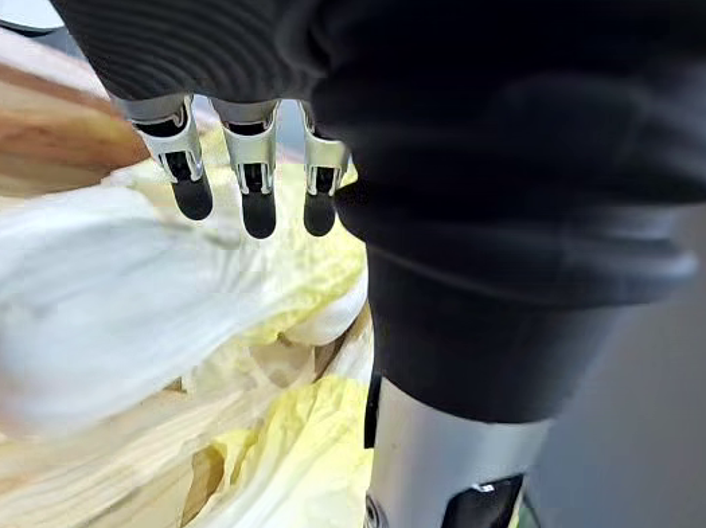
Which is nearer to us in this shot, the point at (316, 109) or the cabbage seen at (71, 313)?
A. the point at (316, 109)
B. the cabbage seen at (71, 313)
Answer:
A
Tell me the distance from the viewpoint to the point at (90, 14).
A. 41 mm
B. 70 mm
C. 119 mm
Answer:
B
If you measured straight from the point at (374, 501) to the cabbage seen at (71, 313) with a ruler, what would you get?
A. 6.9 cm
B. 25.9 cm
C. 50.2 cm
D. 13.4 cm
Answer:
D
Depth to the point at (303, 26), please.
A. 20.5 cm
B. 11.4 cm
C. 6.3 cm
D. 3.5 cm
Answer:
C
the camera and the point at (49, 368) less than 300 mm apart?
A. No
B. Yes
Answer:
B
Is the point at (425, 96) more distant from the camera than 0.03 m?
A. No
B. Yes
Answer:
B
